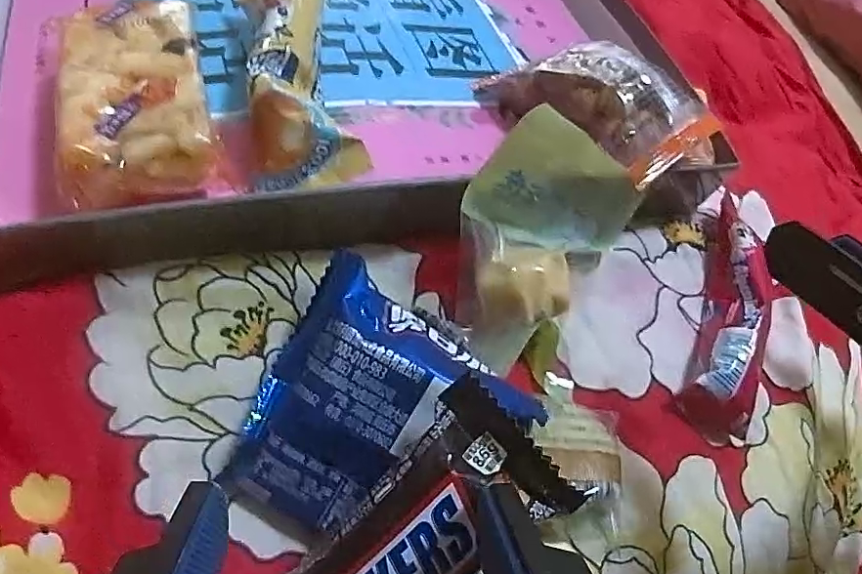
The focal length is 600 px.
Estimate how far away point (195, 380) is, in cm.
16.1
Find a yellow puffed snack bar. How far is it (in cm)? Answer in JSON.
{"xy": [133, 124], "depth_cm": 15.4}
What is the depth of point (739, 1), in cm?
40.0
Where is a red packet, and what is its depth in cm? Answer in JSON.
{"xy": [730, 345], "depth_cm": 19.1}
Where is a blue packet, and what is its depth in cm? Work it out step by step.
Pixel: (350, 393)
Edge pixels: (292, 519), (442, 334)
Span in pixels = √((442 − 292)² + (519 − 334)²) = 238 px
Real span ≈ 6.0 cm
Depth = focal length × real span / span in pixels = 600 × 6.0 / 238 = 15.1 cm
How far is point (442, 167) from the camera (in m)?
0.211
